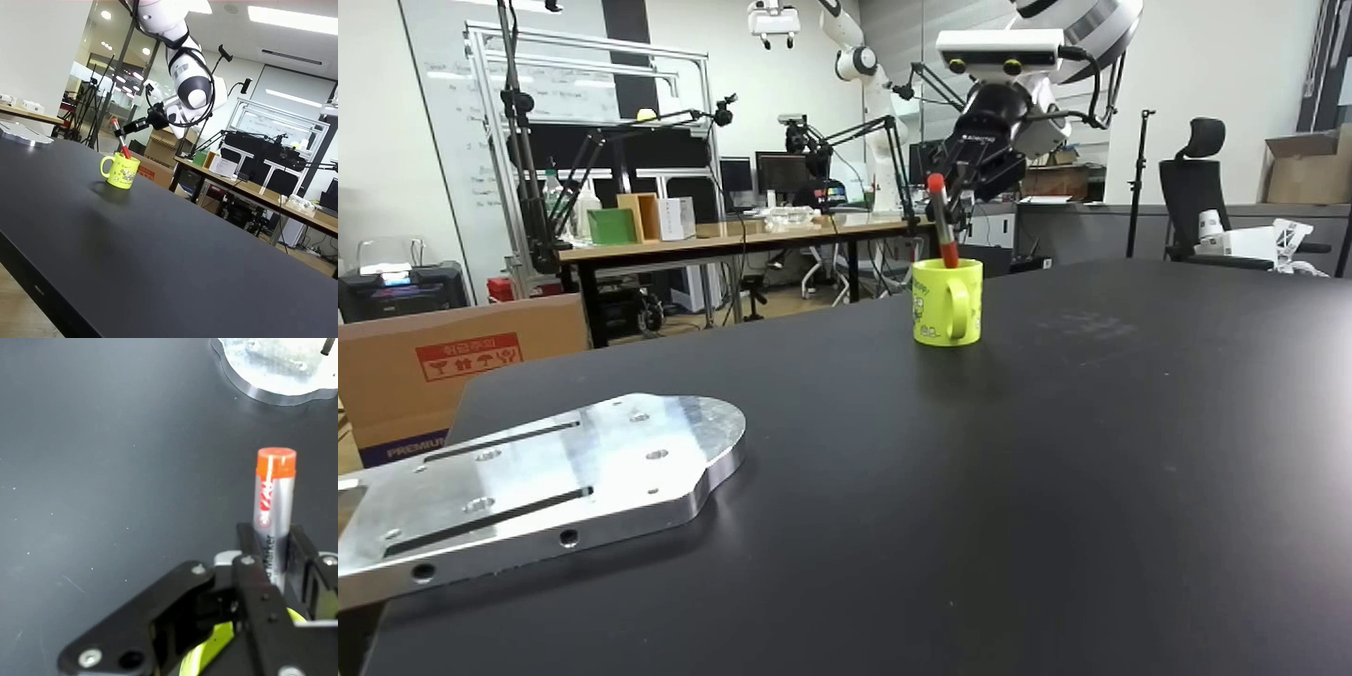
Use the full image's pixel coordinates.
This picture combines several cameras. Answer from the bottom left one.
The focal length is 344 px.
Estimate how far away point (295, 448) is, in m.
0.412
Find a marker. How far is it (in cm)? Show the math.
Location: (274, 499)
Edge pixels: (253, 518), (290, 521)
Span in the image = √((290 − 253)² + (521 − 518)²) = 37 px
Real span ≈ 1.7 cm
Depth = focal length × real span ÷ span in the image = 344 × 1.7 ÷ 37 = 15.8 cm
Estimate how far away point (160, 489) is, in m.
0.354
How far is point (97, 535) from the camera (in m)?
0.320
